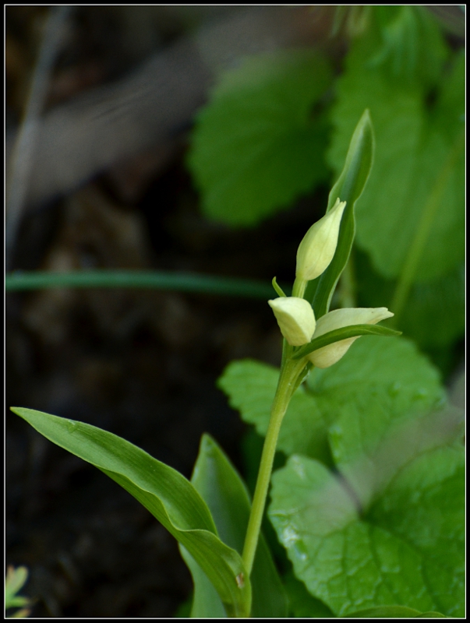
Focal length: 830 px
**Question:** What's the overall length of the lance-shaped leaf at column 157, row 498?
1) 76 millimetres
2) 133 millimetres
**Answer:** 1)

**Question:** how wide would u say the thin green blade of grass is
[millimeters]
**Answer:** 6 millimetres

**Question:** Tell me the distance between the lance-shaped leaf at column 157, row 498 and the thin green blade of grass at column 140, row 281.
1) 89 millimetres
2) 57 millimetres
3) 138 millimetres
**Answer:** 3)

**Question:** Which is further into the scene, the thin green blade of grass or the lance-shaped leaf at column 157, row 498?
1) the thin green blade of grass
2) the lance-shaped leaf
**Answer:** 1)

